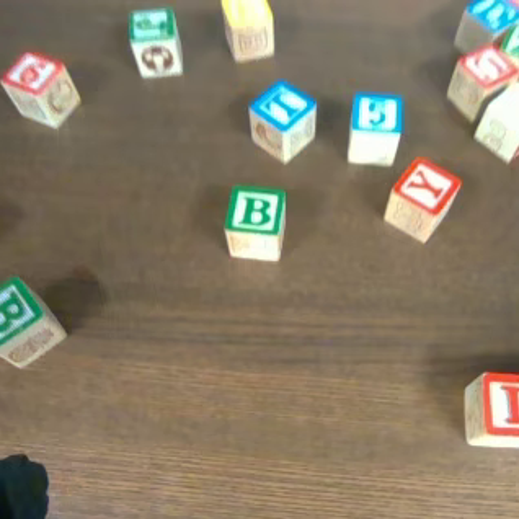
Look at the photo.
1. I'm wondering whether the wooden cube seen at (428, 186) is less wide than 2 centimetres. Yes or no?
No
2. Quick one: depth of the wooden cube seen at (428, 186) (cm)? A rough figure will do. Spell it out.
Thirty centimetres
